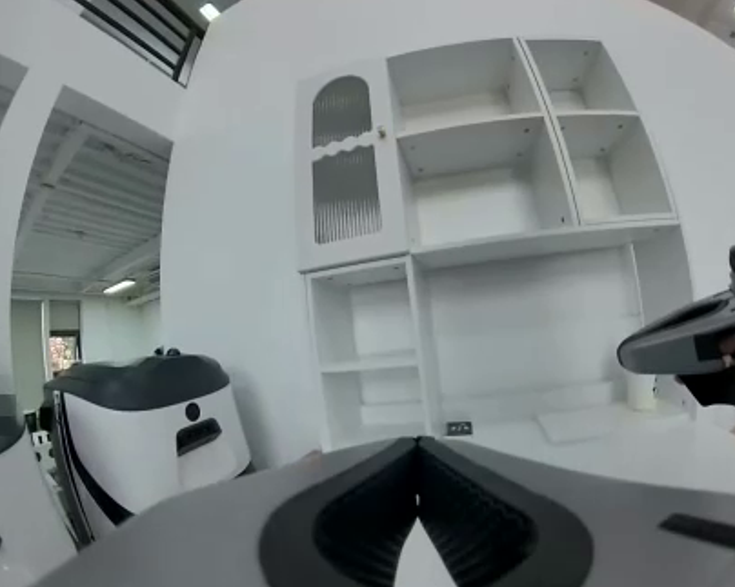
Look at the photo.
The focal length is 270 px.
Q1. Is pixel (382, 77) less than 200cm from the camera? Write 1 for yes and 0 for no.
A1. 1

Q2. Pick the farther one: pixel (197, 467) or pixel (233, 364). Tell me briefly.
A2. Pixel (233, 364).

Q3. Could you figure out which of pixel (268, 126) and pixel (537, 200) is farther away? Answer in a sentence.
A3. It would be pixel (268, 126).

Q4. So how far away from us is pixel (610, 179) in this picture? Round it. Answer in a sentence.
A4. Its depth is about 66cm.

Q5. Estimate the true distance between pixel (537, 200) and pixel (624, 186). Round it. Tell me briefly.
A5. Just about 29cm.

